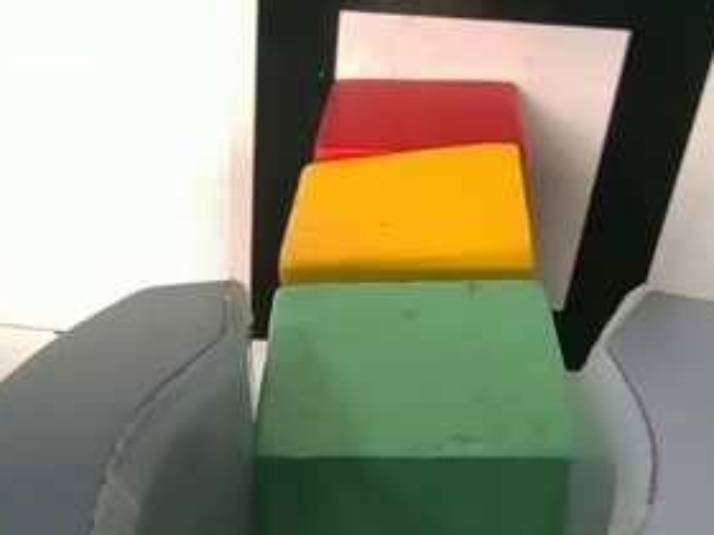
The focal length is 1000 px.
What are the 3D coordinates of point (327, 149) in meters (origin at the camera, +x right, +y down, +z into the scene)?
(-0.006, -0.023, 0.198)

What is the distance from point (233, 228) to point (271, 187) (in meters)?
0.015

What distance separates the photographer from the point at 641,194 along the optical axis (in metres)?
0.241

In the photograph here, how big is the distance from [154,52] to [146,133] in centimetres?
2.0

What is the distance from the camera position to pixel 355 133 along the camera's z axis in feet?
0.666

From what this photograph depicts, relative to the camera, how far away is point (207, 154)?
0.241 m

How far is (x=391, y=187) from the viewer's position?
0.600 ft

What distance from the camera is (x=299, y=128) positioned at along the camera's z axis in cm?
23.7

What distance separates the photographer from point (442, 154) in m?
0.193

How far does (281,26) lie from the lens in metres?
0.225

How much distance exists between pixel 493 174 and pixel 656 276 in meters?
0.084

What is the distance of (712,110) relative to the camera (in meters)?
0.230

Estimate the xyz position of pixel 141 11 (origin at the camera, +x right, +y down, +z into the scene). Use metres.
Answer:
(-0.048, -0.057, 0.225)

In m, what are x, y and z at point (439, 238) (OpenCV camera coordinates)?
(0.013, -0.004, 0.166)

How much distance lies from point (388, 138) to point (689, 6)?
0.232 ft

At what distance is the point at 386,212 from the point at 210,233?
0.287ft

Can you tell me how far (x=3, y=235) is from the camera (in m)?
0.255
